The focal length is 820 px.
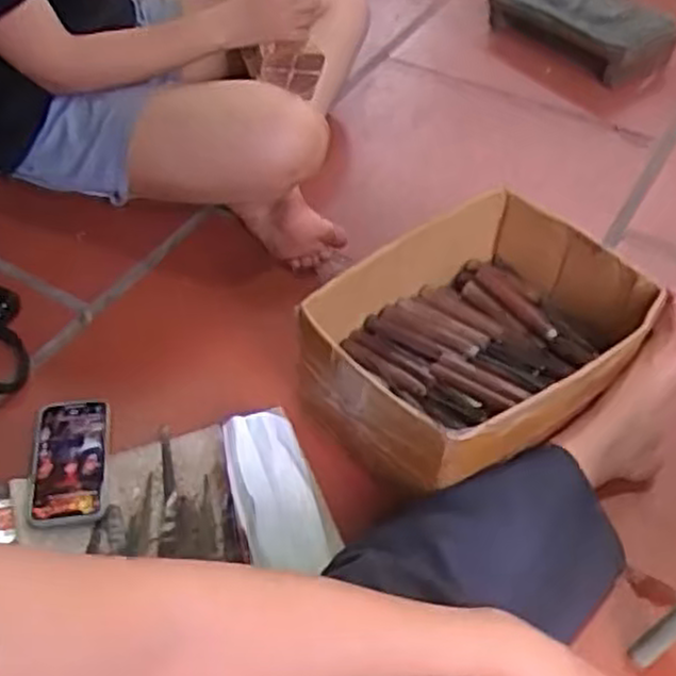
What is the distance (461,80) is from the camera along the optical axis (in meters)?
1.371

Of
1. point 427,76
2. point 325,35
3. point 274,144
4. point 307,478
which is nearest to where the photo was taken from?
point 307,478

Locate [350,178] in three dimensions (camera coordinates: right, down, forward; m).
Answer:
(0.018, -0.238, 1.242)

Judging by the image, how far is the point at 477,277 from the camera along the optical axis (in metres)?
0.984

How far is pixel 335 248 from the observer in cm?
104.6

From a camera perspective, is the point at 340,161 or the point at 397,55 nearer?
the point at 340,161

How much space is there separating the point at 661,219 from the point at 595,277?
0.313 meters

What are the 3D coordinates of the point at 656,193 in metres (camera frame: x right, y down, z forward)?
(0.445, -0.202, 1.190)

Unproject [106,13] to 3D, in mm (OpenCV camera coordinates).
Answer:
(-295, -414, 1052)

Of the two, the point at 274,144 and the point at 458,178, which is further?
the point at 458,178

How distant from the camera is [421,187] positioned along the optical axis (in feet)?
4.081

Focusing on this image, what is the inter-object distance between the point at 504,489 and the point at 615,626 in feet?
0.522

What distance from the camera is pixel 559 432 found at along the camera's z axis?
2.680 feet

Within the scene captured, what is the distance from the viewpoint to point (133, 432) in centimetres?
88.2

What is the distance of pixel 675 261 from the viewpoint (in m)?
1.108

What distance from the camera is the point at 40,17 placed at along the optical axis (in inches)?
36.90

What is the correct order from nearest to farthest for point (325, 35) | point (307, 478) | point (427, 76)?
point (307, 478), point (325, 35), point (427, 76)

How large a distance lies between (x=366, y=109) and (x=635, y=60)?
440 millimetres

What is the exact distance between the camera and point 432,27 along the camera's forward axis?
147.2cm

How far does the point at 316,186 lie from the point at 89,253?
361 millimetres

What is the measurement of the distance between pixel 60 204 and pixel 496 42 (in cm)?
79.7

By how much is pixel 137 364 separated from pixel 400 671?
0.604m

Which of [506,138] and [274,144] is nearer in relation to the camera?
[274,144]
